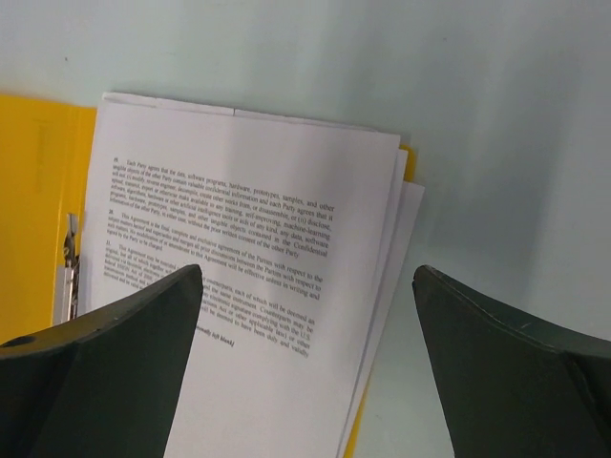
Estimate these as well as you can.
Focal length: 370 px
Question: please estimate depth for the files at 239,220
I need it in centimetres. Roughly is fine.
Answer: approximately 21 cm

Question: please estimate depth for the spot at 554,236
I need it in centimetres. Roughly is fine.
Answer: approximately 14 cm

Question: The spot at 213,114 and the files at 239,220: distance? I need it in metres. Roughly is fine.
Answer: approximately 0.06 m

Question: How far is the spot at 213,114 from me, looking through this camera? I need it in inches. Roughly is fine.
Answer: approximately 8 in

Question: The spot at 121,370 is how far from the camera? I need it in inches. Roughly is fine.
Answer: approximately 3 in

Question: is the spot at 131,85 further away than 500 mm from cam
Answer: nope

